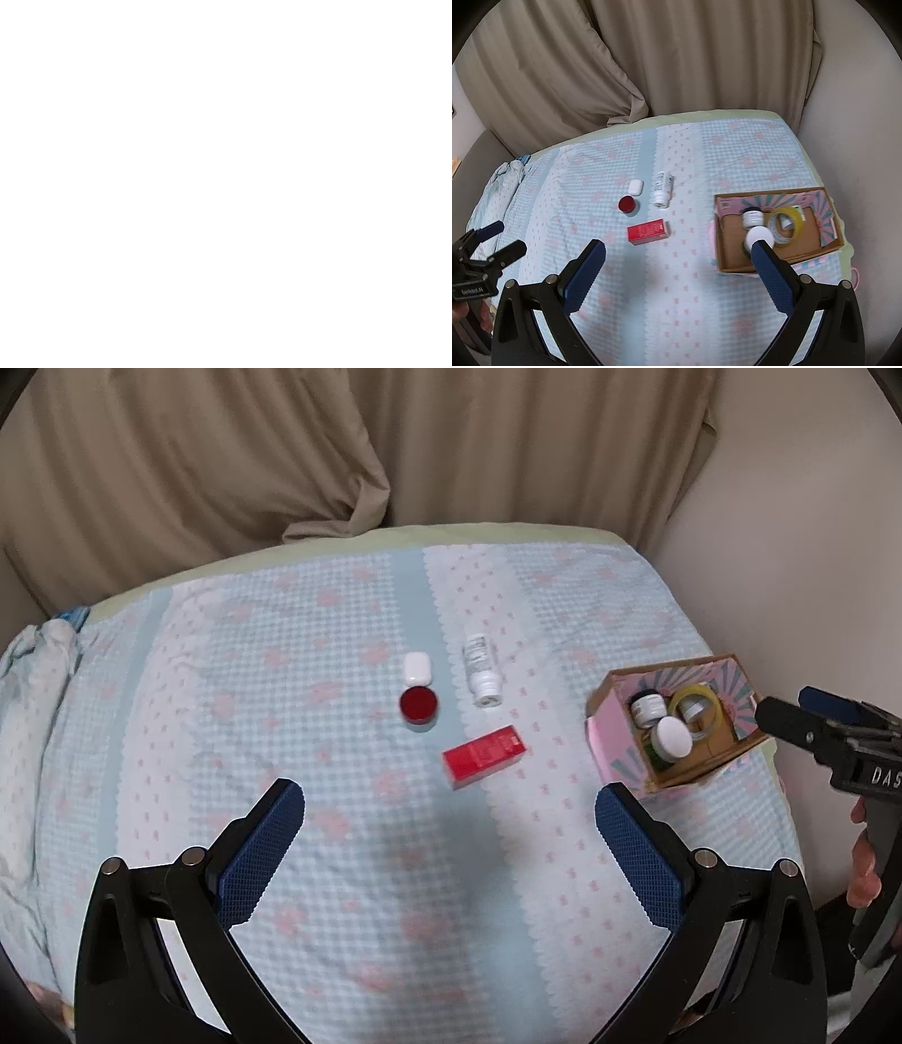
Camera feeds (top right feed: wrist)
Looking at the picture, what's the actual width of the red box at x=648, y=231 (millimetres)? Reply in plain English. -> The red box at x=648, y=231 is roughly 54 mm across.
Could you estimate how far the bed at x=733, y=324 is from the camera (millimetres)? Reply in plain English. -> The bed at x=733, y=324 lies at roughly 295 mm from the camera.
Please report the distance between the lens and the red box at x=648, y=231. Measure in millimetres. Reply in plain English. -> The z-distance from the camera to the red box at x=648, y=231 is 436 mm.
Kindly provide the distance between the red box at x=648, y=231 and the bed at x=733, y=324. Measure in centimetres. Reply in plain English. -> The red box at x=648, y=231 and the bed at x=733, y=324 sit about 32 cm from each other.
